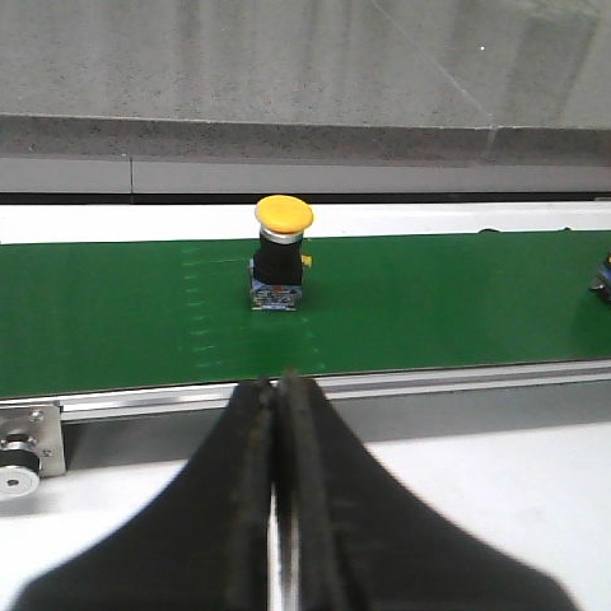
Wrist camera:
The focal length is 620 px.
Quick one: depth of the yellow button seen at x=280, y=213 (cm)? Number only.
39.6
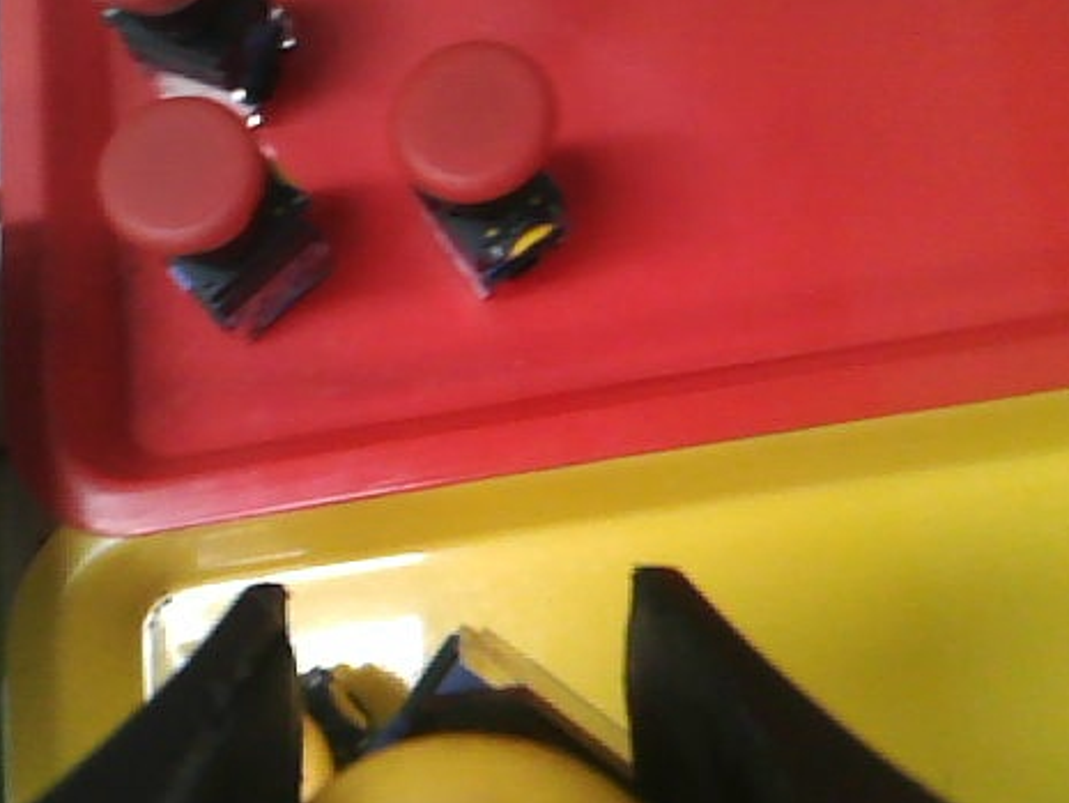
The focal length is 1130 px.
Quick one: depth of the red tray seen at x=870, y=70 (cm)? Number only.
33.1
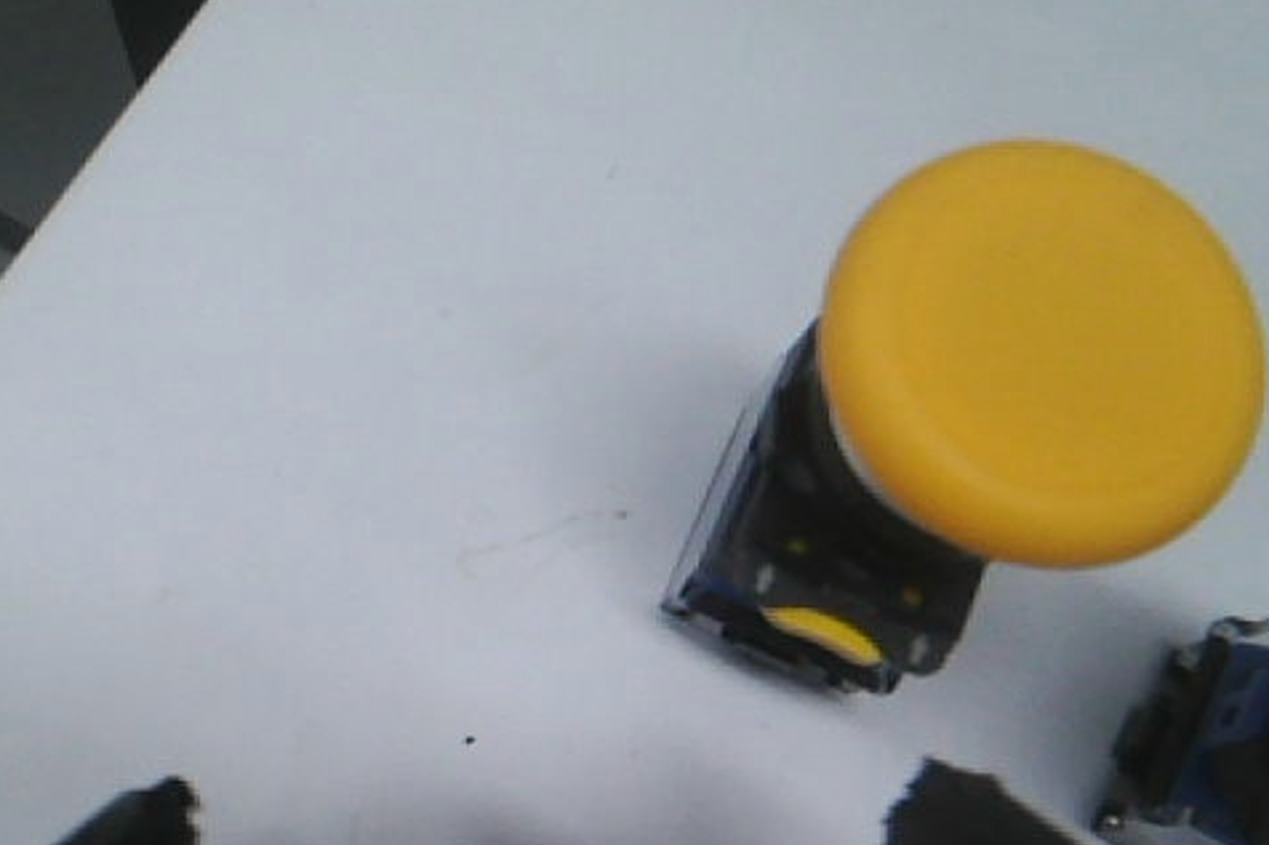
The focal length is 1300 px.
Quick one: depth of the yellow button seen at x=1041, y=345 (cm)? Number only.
11.1
